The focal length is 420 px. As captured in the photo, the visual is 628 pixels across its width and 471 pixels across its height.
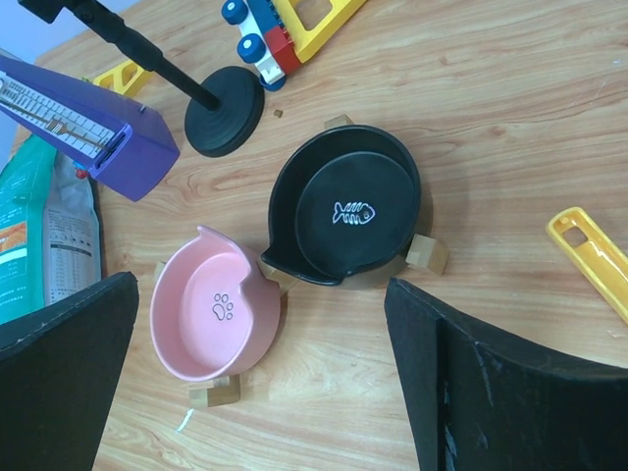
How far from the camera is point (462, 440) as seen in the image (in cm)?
9.0

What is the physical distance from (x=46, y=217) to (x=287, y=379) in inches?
14.33

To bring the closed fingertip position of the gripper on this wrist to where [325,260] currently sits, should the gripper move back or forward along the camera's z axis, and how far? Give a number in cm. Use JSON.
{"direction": "forward", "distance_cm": 20.2}

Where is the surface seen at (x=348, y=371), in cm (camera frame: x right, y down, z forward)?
(2.7, 10.9, 34.2)

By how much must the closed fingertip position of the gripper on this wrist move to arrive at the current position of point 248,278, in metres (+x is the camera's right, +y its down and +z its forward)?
(-0.033, 0.017, 0.185)

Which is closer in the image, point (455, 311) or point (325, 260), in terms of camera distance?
point (455, 311)

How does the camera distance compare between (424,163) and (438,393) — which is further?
(424,163)

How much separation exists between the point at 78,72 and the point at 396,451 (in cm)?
75.8

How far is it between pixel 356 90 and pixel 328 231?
146 millimetres

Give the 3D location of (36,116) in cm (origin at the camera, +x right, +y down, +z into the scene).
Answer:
(-28.7, -12.3, 40.7)

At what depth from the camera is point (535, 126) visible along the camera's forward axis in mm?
322

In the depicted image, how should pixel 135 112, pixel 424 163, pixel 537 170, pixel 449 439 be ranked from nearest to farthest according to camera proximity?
pixel 449 439, pixel 537 170, pixel 424 163, pixel 135 112

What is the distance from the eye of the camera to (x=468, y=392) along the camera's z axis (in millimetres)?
88

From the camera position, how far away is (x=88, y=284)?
484mm

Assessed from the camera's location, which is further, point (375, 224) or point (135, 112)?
point (135, 112)

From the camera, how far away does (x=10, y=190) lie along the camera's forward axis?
0.517 meters

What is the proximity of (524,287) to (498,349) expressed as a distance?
0.240 meters

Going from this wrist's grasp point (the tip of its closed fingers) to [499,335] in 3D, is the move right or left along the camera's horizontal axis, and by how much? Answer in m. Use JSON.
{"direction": "right", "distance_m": 0.060}

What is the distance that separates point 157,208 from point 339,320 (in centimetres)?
28.1

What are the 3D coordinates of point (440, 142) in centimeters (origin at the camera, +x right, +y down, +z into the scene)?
(10.2, -7.6, 35.3)

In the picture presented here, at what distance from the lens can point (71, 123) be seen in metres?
0.428

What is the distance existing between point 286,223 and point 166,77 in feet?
0.647

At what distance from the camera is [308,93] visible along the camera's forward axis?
0.433m

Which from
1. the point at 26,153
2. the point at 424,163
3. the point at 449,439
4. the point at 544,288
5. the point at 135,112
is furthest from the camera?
the point at 26,153

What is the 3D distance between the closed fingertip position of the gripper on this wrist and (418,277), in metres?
0.211

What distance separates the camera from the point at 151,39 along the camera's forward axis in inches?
23.87

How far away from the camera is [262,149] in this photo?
1.462 ft
